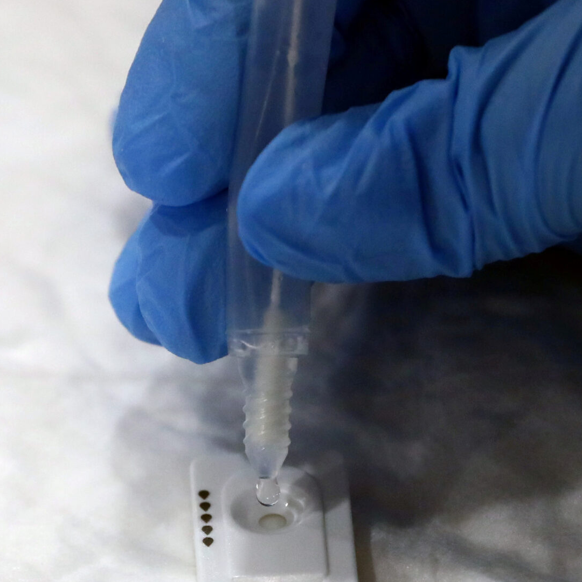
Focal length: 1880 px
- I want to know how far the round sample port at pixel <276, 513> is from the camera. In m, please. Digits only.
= 0.246
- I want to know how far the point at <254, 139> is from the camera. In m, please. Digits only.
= 0.243
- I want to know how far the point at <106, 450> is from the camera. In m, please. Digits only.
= 0.256
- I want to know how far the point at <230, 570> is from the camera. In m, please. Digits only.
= 0.240
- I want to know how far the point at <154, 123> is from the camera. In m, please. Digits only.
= 0.250
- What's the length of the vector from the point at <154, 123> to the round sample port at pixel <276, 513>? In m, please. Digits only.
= 0.054
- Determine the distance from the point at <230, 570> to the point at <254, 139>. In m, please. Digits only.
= 0.056
